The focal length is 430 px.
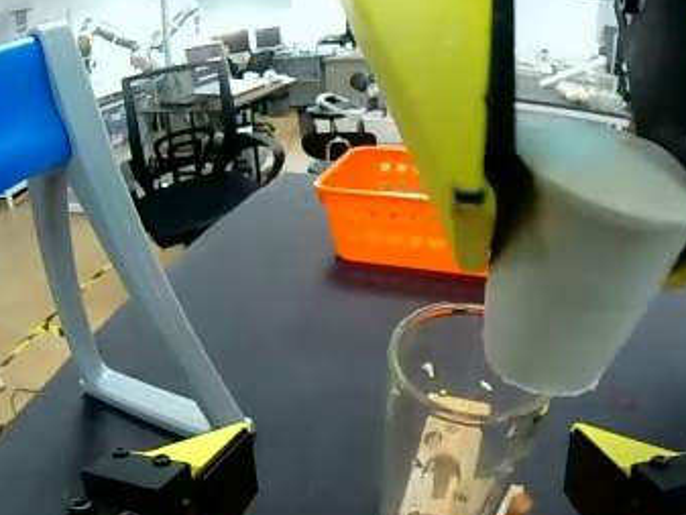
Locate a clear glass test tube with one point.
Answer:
[428,467]

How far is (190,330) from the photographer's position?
0.238 metres

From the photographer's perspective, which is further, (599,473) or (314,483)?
(314,483)

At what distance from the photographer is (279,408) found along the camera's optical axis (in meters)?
0.301

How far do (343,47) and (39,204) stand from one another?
453.9 cm

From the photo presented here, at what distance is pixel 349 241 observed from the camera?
0.455m

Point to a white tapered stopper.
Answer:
(581,275)

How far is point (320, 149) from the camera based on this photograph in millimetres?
1777

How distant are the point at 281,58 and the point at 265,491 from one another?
5.278 meters

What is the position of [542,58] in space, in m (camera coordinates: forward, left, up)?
(3.505, -1.841, 1.950)

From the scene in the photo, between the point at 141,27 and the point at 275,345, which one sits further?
the point at 141,27

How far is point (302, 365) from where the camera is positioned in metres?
0.340

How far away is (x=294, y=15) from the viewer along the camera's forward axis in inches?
193.33

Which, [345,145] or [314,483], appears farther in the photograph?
[345,145]

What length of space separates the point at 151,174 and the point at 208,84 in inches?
19.10

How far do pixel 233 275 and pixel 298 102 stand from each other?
199.27 inches

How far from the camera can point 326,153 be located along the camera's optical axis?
1763 mm

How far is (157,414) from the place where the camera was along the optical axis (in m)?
0.280

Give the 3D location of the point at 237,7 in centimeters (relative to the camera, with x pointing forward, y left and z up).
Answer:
(505.6, 154.7, 337.9)
